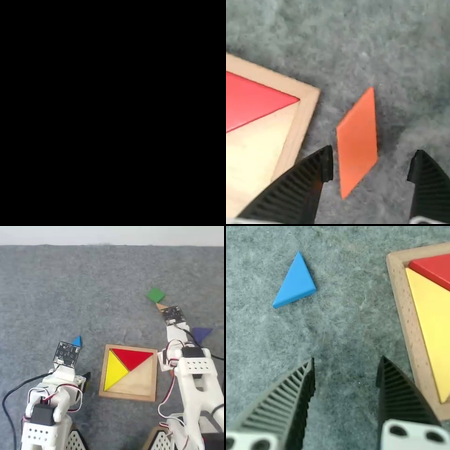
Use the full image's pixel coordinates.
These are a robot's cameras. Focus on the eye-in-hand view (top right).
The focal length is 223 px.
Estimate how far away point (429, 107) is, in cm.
15.0
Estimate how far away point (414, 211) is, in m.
0.08
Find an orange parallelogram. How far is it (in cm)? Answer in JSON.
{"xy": [357, 143], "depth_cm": 14.3}
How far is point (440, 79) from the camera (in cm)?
14.8
